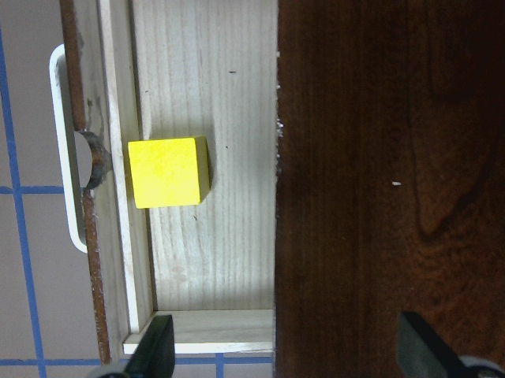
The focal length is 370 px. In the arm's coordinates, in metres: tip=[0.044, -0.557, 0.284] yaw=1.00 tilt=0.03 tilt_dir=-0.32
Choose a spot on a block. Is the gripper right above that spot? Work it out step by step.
Block: pixel (169, 167)
Spot straight below the gripper: (273, 260)
Error right in the picture ≈ -0.074 m
Error up in the picture ≈ 0.060 m
Picture right, in the arm's axes = (cos(yaw), sin(yaw)) = (cos(1.00), sin(1.00)) = (0.540, 0.841)
Picture up, in the arm's axes = (-sin(yaw), cos(yaw)) = (-0.841, 0.540)
Move = error right · picture right + error up · picture up = -0.074 · (0.540, 0.841) + 0.060 · (-0.841, 0.540) = (-0.090, -0.030) m
Goal = tip + move = (0.044, -0.557) + (-0.090, -0.030) = (-0.046, -0.587) m
Distance to move = √((-0.090)² + (-0.030)²) = 0.095 m
Lined up (within 0.02 m)? 0.095 ≥ 0.02, so no
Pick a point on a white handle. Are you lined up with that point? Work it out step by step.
White handle: pixel (60, 90)
Spot straight below the gripper: (273, 260)
Error right in the picture ≈ -0.157 m
Error up in the picture ≈ 0.118 m
Picture right, in the arm's axes = (cos(yaw), sin(yaw)) = (cos(1.00), sin(1.00)) = (0.540, 0.841)
Picture up, in the arm's axes = (-sin(yaw), cos(yaw)) = (-0.841, 0.540)
Move = error right · picture right + error up · picture up = -0.157 · (0.540, 0.841) + 0.118 · (-0.841, 0.540) = (-0.184, -0.068) m
Goal = tip + move = (0.044, -0.557) + (-0.184, -0.068) = (-0.140, -0.625) m
Distance to move = √((-0.184)² + (-0.068)²) = 0.196 m
Lined up (within 0.02 m)? 0.196 ≥ 0.02, so no
